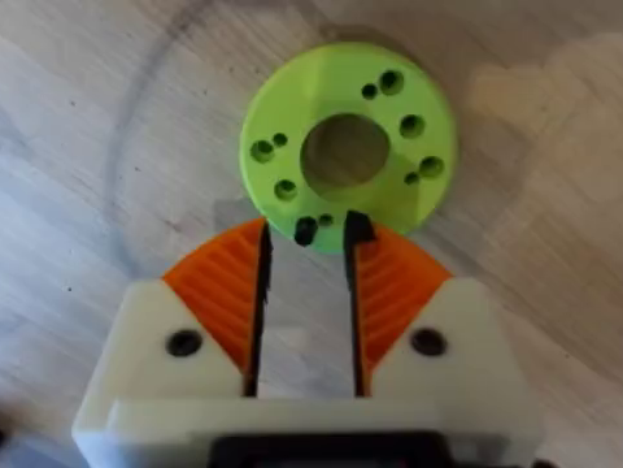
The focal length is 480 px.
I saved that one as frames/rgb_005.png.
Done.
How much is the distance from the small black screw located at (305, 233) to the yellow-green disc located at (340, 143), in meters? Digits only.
0.044
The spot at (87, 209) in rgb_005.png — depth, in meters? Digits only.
0.232
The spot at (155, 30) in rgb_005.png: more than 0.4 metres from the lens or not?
no
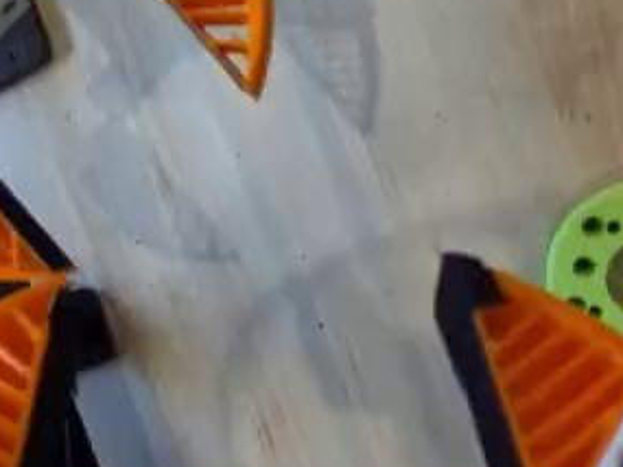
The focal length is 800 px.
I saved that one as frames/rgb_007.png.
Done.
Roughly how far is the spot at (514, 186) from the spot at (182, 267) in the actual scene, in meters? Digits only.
0.186
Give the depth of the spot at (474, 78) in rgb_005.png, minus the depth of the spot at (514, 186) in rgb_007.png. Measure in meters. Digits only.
-0.202
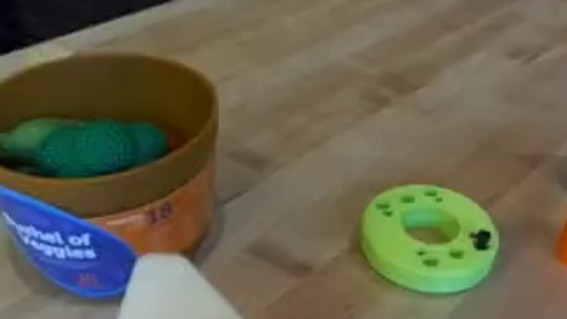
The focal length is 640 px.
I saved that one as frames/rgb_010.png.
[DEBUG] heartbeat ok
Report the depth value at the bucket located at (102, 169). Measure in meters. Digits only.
0.333
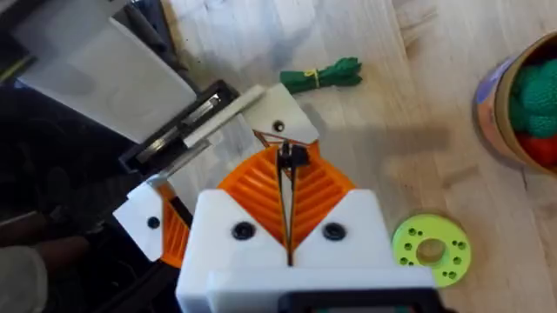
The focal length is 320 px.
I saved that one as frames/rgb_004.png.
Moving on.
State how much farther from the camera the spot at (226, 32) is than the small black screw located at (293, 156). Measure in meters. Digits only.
0.264
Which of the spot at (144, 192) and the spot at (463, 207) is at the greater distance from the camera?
spot at (463, 207)
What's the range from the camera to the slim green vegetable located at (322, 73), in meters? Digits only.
0.399
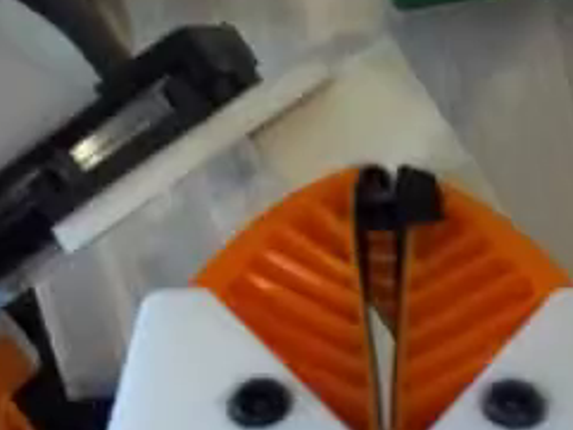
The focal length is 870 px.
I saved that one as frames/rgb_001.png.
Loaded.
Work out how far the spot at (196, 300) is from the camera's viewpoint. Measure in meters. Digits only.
0.163
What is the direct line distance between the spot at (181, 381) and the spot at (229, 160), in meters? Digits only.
0.261
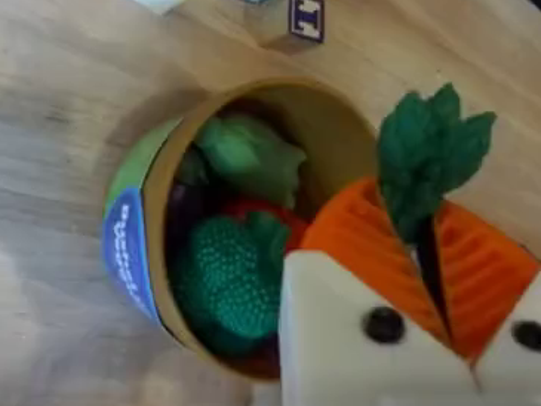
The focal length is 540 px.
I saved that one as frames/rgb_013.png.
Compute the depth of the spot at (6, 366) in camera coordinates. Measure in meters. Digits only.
0.257
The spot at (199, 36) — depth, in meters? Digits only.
0.336
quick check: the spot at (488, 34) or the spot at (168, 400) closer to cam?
spot at (168, 400)
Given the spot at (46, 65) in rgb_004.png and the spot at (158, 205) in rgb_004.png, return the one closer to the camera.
spot at (46, 65) in rgb_004.png
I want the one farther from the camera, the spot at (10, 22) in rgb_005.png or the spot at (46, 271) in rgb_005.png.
spot at (46, 271) in rgb_005.png
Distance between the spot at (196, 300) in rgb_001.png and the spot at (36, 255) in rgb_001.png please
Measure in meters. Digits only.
0.067
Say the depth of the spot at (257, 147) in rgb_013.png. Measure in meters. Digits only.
0.262
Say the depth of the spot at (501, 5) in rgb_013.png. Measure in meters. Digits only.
0.557
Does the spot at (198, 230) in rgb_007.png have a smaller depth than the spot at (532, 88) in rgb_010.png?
yes
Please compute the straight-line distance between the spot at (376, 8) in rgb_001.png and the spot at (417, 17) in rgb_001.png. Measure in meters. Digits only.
0.018
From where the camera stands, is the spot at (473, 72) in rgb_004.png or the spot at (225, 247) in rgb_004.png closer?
spot at (225, 247) in rgb_004.png
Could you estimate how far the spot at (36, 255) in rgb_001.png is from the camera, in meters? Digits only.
0.214
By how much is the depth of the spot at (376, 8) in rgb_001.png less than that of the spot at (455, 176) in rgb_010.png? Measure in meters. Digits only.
0.120
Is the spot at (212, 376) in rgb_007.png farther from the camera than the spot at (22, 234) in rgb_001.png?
yes
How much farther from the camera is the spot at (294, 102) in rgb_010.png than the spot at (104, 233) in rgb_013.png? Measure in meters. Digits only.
0.300
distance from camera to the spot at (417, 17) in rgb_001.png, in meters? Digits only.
0.366
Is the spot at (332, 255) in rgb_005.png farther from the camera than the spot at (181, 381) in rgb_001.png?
yes
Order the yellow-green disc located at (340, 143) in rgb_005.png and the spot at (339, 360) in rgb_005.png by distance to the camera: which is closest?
yellow-green disc located at (340, 143) in rgb_005.png
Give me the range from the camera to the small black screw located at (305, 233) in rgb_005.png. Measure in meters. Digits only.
0.206
